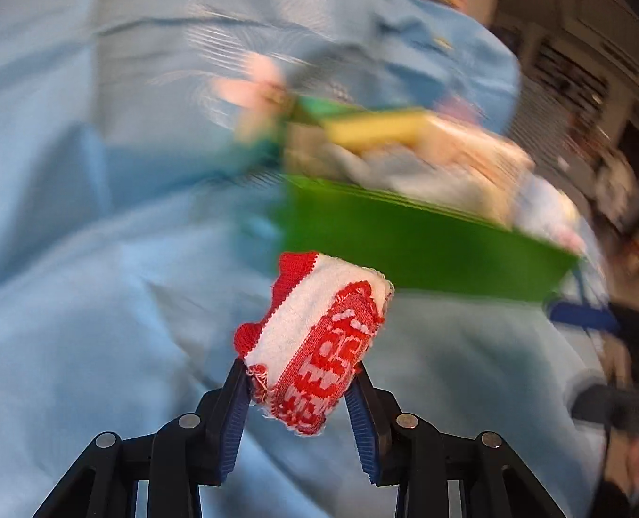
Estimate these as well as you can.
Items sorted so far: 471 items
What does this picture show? A black two-fingered gripper holds a small red-and-white knitted item above a light blue sheet, with a blurry green box full of assorted things behind it.
Estimate the distance from the camera to the point at (183, 349). 14.3 centimeters
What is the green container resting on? The green container is resting on a light blue sheet.
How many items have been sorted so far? So far, 471 items have been sorted.
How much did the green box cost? The photo can't tell me what the green box cost.
